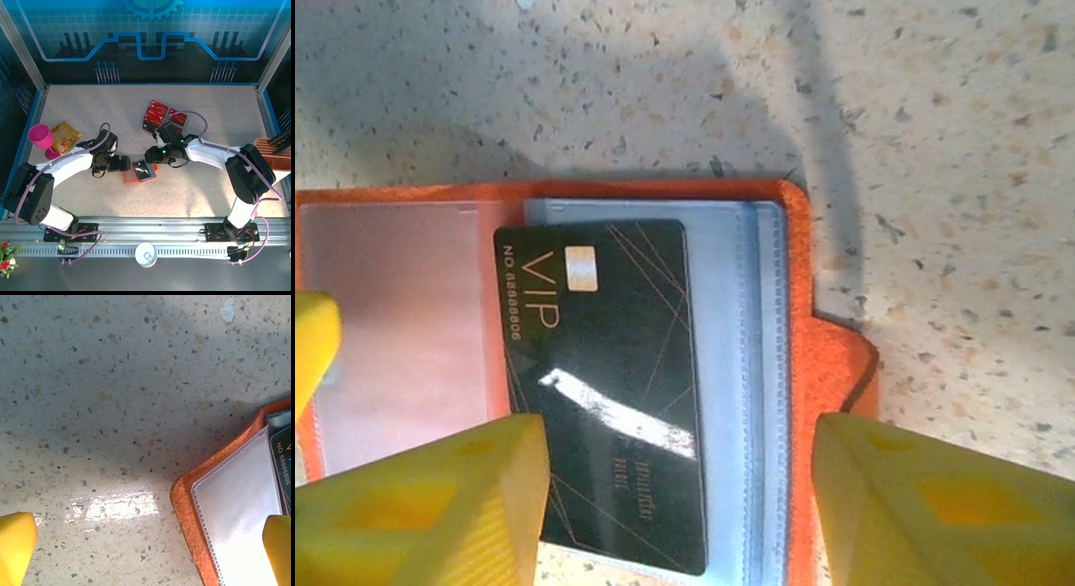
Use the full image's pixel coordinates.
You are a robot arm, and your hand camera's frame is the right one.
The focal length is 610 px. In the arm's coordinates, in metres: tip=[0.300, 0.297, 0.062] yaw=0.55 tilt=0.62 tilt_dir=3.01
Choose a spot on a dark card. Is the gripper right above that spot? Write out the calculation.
Dark card: at (606, 369)
Spot straight below the gripper: (781, 361)
Gap right in the image ≈ -0.042 m
Gap up in the image ≈ -0.006 m
Image right, in the arm's axes = (cos(yaw), sin(yaw)) = (cos(0.55), sin(0.55)) = (0.853, 0.523)
Image up, in the arm's axes = (-sin(yaw), cos(yaw)) = (-0.523, 0.853)
Move = gap right × image right + gap up × image up = -0.042 × (0.853, 0.523) + (-0.006) × (-0.523, 0.853) = (-0.033, -0.027) m
Target = tip + move = (0.300, 0.297) + (-0.033, -0.027) = (0.267, 0.270) m
Distance to move = √((-0.033)² + (-0.027)²) = 0.043 m
Lined up (within 0.02 m)? 0.043 ≥ 0.02, so no
